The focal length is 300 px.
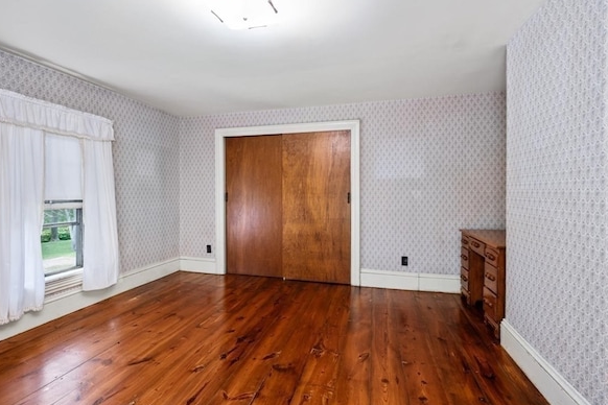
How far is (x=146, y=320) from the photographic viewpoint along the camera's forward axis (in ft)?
9.22

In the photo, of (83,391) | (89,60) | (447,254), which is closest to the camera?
(83,391)

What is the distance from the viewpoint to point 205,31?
2065 millimetres

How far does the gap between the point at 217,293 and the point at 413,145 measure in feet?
9.69

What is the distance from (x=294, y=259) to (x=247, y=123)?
2023 millimetres

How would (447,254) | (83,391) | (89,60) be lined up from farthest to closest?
(447,254)
(89,60)
(83,391)

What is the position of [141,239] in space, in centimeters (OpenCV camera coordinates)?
(-210, 47, 385)

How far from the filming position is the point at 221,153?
14.2 ft

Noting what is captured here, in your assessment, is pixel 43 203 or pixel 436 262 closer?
pixel 43 203

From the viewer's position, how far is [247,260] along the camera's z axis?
4370 millimetres

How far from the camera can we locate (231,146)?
4363mm

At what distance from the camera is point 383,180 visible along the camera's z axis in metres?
3.82

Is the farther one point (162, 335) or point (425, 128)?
point (425, 128)

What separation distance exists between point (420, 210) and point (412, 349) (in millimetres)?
1798

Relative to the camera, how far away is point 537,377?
1.89 meters

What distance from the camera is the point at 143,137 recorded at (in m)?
3.86

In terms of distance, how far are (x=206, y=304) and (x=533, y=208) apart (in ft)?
9.82

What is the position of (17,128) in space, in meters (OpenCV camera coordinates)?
(-2.36, -0.61, 2.41)

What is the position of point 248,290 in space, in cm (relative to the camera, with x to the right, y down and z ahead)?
(-69, 107, 370)

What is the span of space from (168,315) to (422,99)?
12.1 feet

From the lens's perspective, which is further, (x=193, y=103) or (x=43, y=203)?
(x=193, y=103)

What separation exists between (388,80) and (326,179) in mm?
1423

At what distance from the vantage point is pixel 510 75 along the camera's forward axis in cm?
230
